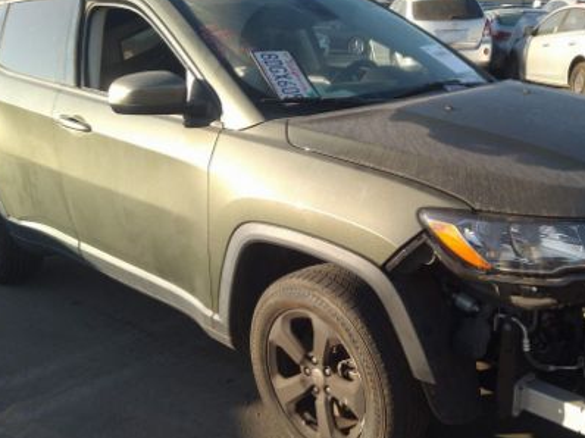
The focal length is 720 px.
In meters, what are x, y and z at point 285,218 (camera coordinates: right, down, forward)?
(-0.02, 0.00, 2.64)

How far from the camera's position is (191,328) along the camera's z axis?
4181 mm

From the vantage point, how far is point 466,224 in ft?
7.23

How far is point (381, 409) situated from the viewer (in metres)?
2.47

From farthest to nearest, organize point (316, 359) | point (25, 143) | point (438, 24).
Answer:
1. point (438, 24)
2. point (25, 143)
3. point (316, 359)

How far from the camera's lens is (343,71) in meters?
3.36

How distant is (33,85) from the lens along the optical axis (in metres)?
4.10

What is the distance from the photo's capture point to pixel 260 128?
112 inches

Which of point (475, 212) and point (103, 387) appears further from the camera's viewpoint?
point (103, 387)

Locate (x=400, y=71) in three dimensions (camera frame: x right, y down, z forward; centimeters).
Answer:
(52, -72, 349)

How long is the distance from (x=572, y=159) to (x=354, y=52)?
143 centimetres

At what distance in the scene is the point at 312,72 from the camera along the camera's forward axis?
3241mm

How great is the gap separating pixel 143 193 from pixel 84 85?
0.83 m

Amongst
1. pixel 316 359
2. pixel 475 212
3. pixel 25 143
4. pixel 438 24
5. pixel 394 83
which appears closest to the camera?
pixel 475 212

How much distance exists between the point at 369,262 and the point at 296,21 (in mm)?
1568

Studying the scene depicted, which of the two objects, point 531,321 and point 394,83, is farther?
point 394,83

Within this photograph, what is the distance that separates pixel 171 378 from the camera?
365 centimetres

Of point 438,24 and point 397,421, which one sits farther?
point 438,24

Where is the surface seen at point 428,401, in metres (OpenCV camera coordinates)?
(0.47, 0.63, 2.46)

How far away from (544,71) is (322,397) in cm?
1071

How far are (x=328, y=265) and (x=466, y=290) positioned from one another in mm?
527

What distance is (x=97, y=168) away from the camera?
3554mm

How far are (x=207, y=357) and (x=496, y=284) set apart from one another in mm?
2041
